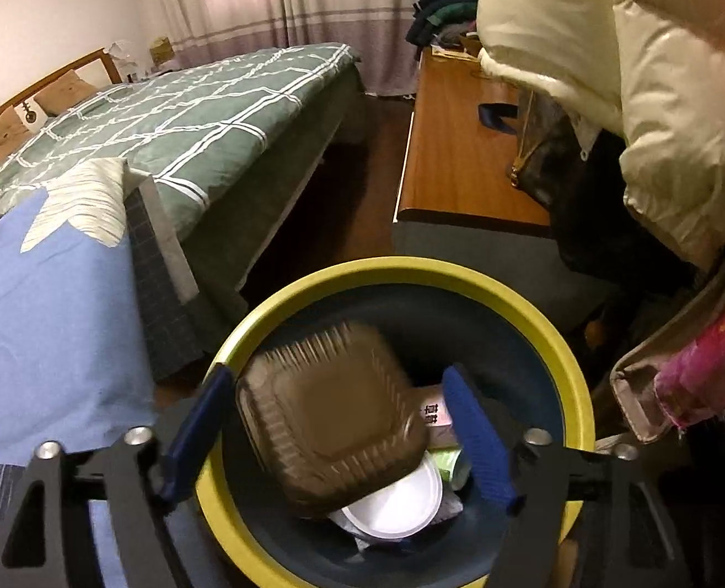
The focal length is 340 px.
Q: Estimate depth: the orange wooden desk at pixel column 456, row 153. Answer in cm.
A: Approximately 60.6 centimetres
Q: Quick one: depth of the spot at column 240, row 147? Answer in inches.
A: Approximately 29.2 inches
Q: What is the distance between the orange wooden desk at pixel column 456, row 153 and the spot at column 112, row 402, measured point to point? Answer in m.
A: Approximately 0.657 metres
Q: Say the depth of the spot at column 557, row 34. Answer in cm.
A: Approximately 13.9 centimetres
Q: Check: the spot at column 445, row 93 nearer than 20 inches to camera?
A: No
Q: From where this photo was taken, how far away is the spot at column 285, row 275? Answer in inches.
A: Approximately 51.3 inches
